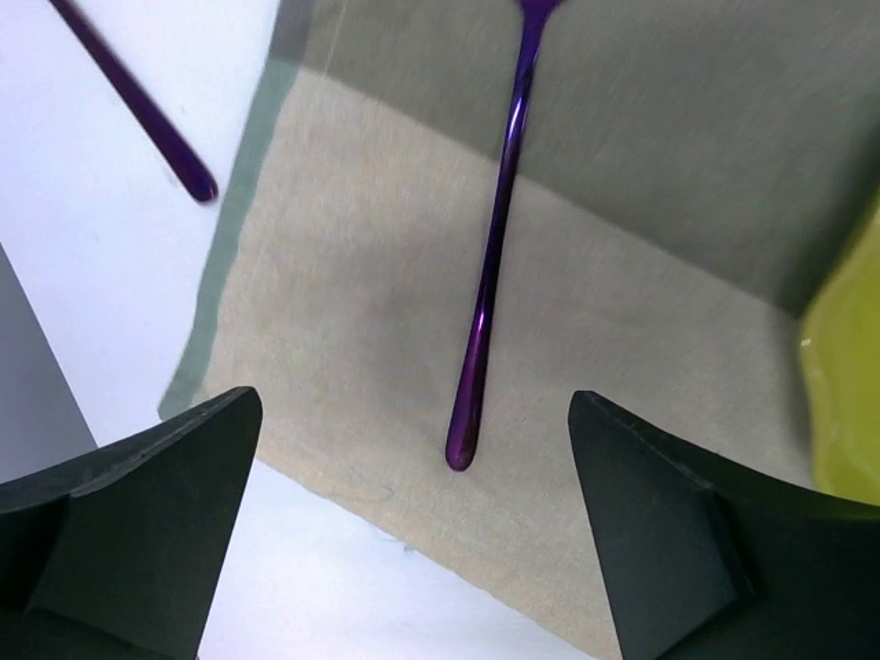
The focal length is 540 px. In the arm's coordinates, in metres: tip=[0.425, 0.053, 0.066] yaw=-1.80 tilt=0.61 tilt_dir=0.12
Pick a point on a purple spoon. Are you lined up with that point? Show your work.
Purple spoon: pixel (477, 340)
Spot straight below the gripper: (447, 350)
Gap right in the image ≈ 0.010 m
Gap up in the image ≈ 0.005 m
Image right, in the arm's axes = (cos(yaw), sin(yaw)) = (cos(-1.80), sin(-1.80)) = (-0.227, -0.974)
Image up, in the arm's axes = (-sin(yaw), cos(yaw)) = (0.974, -0.227)
Move = gap right · image right + gap up · image up = 0.010 · (-0.227, -0.974) + 0.005 · (0.974, -0.227) = (0.003, -0.011) m
Target = tip + move = (0.425, 0.053) + (0.003, -0.011) = (0.428, 0.042) m
Length of the move = √(0.003² + (-0.011)²) = 0.011 m
Lined up (within 0.02 m)? 0.011 < 0.02, so yes
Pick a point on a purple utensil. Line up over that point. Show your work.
Purple utensil: pixel (190, 171)
Spot straight below the gripper: (447, 350)
Gap right in the image ≈ -0.097 m
Gap up in the image ≈ 0.060 m
Image right, in the arm's axes = (cos(yaw), sin(yaw)) = (cos(-1.80), sin(-1.80)) = (-0.227, -0.974)
Image up, in the arm's axes = (-sin(yaw), cos(yaw)) = (0.974, -0.227)
Move = gap right · image right + gap up · image up = -0.097 · (-0.227, -0.974) + 0.060 · (0.974, -0.227) = (0.080, 0.081) m
Target = tip + move = (0.425, 0.053) + (0.080, 0.081) = (0.505, 0.134) m
Length of the move = √(0.080² + 0.081²) = 0.114 m
Lined up already (within 0.02 m)? 0.114 ≥ 0.02, so no
